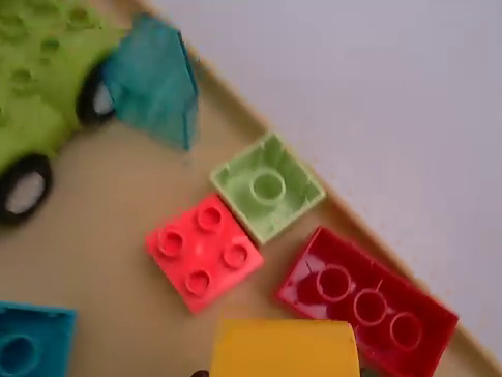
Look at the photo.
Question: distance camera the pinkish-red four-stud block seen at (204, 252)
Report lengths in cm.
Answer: 14.4 cm

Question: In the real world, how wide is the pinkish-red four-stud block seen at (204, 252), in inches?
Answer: 1.3 in

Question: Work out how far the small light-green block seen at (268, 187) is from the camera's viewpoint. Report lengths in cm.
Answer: 15.8 cm

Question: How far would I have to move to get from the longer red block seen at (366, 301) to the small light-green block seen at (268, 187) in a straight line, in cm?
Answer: 5.8 cm

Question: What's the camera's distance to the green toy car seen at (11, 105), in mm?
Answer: 141 mm

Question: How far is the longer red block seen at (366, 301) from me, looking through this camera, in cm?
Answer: 15.4 cm

